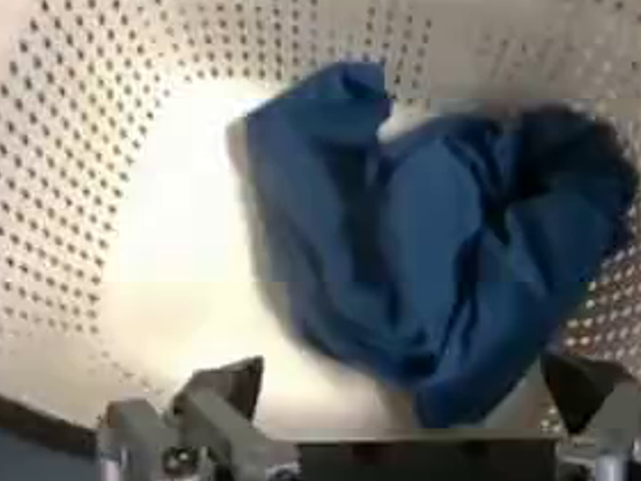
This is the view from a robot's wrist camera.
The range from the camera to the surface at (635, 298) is 0.430 m.
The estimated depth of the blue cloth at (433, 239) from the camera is 0.462 m.
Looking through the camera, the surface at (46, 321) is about 0.468 m away.
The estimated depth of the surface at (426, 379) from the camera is 0.459 m.
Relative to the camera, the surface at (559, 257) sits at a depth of 0.439 m.
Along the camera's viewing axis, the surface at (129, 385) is 0.491 m out.
